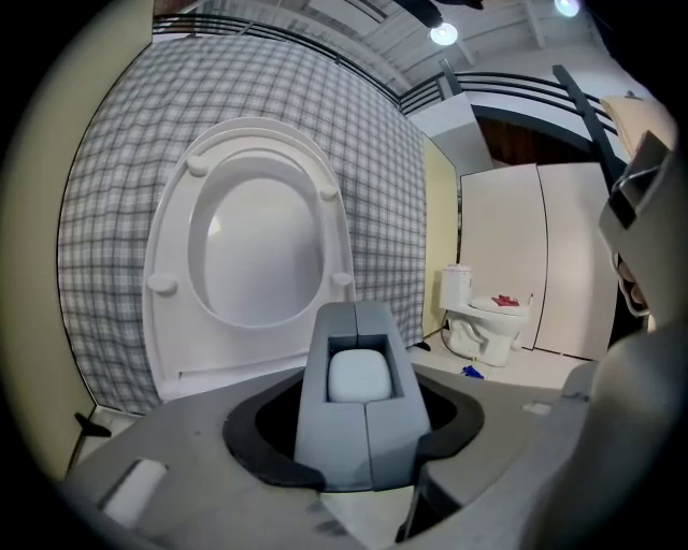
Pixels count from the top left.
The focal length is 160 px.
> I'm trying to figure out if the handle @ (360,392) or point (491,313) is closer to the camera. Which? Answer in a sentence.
Looking at the handle @ (360,392) and point (491,313), the camera sits closer to the handle @ (360,392).
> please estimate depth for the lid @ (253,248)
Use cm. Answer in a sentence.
The distance from the camera to the lid @ (253,248) is 27.4 cm.
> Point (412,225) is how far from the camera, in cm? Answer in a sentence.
Point (412,225) lies at roughly 93.2 cm from the camera.
